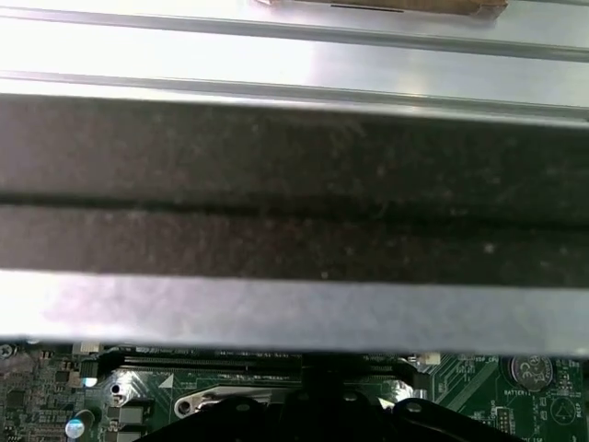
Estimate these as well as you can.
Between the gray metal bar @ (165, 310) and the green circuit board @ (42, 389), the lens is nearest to the gray metal bar.
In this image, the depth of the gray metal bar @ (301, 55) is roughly 216 mm.
